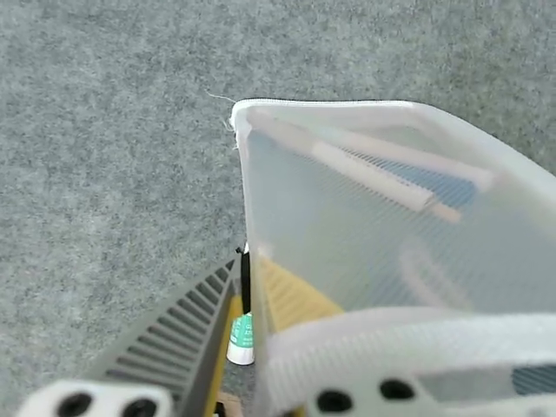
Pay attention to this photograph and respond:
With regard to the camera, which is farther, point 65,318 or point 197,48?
point 65,318

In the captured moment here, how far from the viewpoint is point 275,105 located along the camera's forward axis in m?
0.228

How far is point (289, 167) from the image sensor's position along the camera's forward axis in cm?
18.9

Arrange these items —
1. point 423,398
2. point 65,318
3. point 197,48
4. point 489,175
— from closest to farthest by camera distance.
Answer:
point 423,398, point 489,175, point 197,48, point 65,318

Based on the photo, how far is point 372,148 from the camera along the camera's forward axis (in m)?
0.195

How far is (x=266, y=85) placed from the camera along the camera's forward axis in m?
0.238

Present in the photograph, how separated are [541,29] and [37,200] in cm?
32.8

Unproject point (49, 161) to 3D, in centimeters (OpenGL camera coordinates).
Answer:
(-13.0, 2.6, -23.6)

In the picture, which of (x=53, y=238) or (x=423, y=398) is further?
(x=53, y=238)

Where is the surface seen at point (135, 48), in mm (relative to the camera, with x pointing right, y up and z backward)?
(-77, 89, -228)

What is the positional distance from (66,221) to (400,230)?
195 mm

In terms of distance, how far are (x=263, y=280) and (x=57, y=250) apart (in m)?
0.201

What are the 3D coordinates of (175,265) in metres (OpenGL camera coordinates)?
(-0.061, -0.039, -0.255)

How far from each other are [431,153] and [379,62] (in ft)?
0.252

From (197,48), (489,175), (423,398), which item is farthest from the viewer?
(197,48)

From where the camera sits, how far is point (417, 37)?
241 mm

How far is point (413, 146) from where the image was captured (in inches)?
7.73

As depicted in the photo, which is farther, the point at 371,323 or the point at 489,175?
the point at 489,175

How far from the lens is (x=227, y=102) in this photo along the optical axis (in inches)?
9.37

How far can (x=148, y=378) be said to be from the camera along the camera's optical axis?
2.44 inches

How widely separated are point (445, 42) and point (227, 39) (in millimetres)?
133

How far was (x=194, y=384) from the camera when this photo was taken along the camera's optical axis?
6.3 cm
